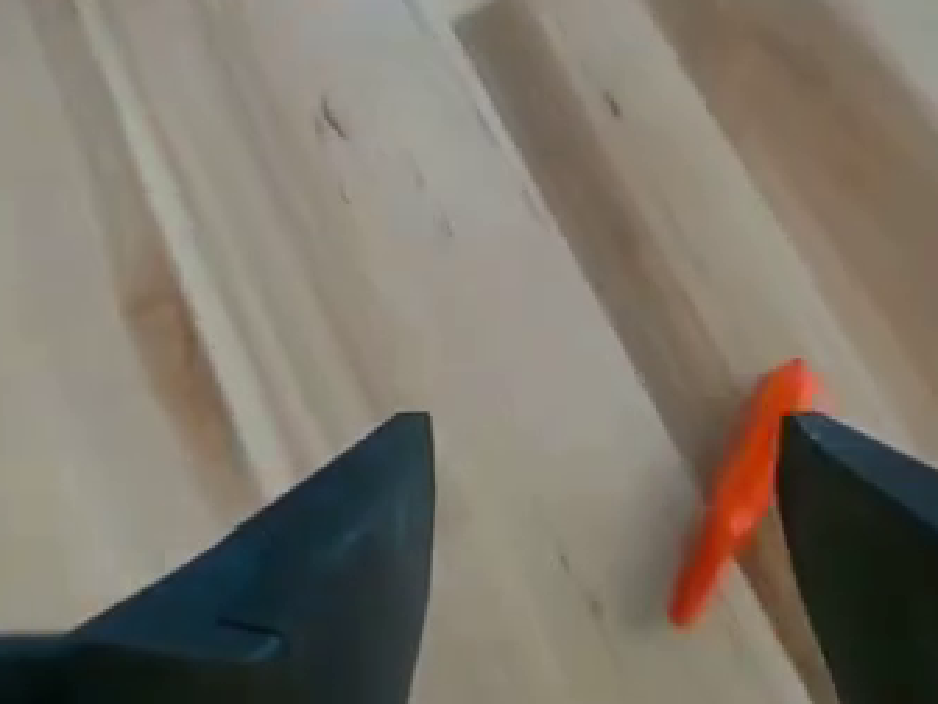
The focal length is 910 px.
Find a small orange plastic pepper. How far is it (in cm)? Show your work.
Position in the image: (785, 392)
Endpoints: (678, 625), (802, 362)
Span in the image = √((802 − 678)² + (625 − 362)²) = 291 px
Actual span ≈ 6.0 cm
Depth = focal length × actual span ÷ span in the image = 910 × 6.0 ÷ 291 = 18.8 cm
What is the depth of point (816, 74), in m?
0.213
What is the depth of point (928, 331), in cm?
19.5
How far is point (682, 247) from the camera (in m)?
0.207
